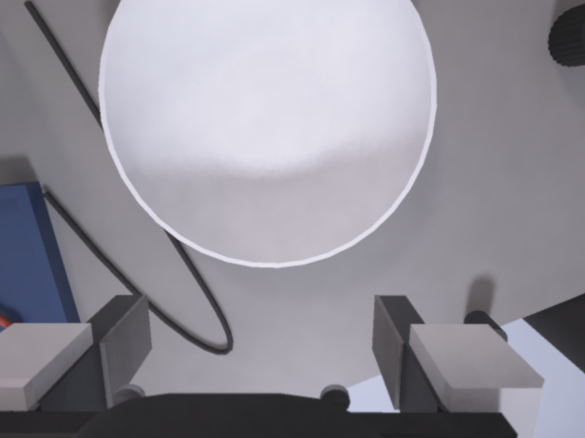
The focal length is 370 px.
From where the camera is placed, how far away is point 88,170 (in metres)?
0.26

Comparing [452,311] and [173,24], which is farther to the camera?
[452,311]

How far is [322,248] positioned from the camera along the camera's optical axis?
23.6 centimetres

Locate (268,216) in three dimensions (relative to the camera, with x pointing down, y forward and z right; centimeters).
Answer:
(-0.2, 25.5, -1.7)

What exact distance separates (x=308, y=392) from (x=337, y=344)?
53 mm

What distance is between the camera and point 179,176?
0.24m

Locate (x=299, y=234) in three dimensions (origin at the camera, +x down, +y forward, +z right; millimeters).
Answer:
(11, 248, 5)

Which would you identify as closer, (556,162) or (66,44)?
(66,44)

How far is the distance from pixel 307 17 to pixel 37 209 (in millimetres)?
223

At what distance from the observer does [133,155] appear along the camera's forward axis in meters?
0.22

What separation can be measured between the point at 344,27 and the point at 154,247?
7.92 inches

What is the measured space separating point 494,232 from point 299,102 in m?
0.18

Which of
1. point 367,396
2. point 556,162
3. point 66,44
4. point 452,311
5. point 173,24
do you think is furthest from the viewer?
point 367,396

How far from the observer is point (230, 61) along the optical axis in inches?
9.29

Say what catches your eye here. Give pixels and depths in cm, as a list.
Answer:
- bolt (0,318): 27.9 cm
- bowl (268,115): 24.6 cm
- tray (19,261): 27.4 cm
- cap (575,36): 21.8 cm

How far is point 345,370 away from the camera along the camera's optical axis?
0.31 metres

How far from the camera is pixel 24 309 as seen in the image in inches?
11.22

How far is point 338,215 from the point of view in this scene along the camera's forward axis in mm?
246
